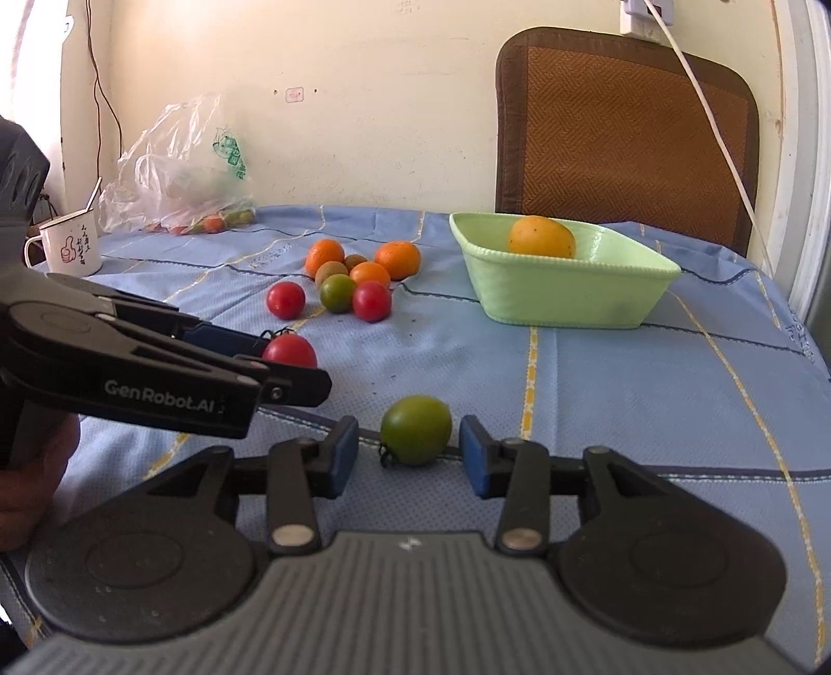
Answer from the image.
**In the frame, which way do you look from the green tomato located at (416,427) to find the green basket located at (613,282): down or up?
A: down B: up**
B

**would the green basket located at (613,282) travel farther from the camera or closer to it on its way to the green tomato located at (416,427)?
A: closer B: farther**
A

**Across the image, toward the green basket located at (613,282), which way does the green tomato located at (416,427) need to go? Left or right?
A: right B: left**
A

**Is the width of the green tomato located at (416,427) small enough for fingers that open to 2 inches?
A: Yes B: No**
A

